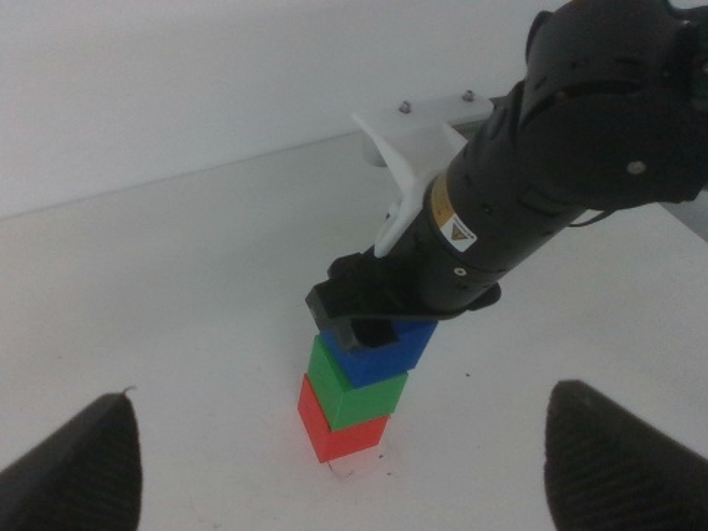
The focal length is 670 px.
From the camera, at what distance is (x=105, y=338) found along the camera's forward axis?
22.05 inches

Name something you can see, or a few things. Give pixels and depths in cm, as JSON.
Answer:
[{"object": "white bracket", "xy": [401, 154], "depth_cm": 32.8}]

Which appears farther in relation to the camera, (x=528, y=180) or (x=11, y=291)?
(x=11, y=291)

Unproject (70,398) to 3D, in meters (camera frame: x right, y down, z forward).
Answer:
(-0.223, 0.105, 0.515)

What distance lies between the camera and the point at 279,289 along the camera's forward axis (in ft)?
2.078

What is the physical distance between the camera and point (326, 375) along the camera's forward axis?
1.506 feet

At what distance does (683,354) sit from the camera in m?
0.660

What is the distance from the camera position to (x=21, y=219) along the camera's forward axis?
2.093ft

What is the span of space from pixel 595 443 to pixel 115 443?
0.242ft

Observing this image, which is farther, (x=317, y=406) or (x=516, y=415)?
(x=516, y=415)

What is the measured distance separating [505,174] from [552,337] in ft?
1.370

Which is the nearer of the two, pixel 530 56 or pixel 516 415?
pixel 530 56

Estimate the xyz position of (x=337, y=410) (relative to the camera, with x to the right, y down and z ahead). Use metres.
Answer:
(-0.012, 0.100, 0.458)

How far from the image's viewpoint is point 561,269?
718 mm

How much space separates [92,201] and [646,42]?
575mm

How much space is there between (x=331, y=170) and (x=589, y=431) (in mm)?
684

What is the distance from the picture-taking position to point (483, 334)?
0.635 m

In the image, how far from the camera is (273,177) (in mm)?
747
